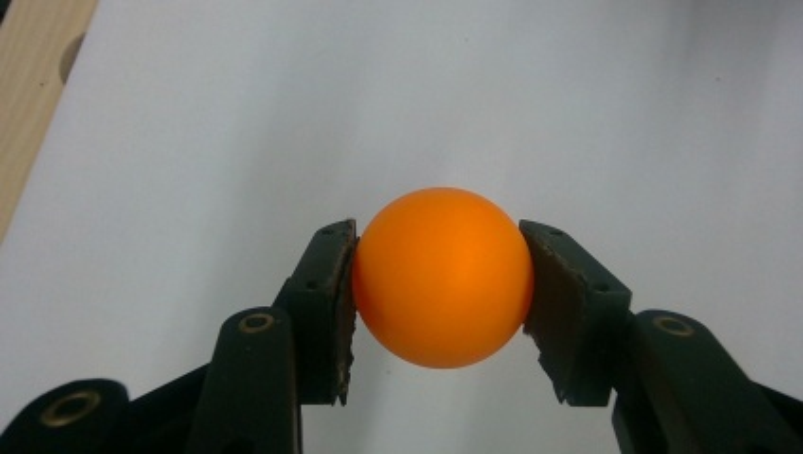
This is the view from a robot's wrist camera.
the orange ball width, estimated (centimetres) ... 3.7
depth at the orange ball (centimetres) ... 7.4
